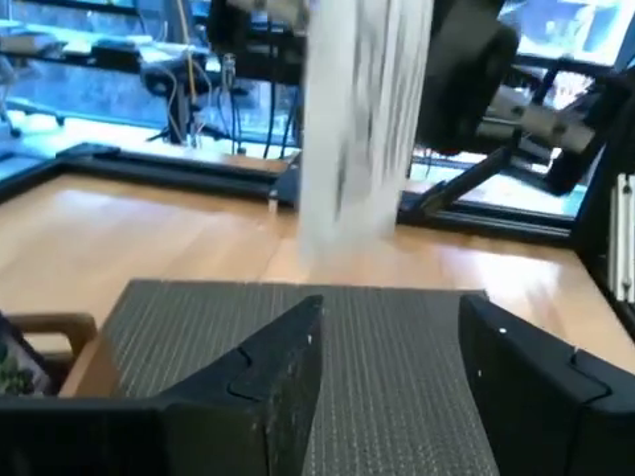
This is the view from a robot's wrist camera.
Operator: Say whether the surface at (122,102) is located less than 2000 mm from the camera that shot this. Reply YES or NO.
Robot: NO.
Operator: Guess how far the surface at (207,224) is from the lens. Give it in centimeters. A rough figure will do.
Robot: 53 cm.
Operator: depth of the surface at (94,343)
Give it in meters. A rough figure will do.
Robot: 0.28 m.
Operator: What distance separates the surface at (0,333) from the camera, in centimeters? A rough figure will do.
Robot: 28 cm.
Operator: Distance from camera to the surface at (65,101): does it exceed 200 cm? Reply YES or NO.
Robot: YES.
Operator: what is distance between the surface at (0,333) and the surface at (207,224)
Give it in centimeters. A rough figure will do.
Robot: 27 cm.
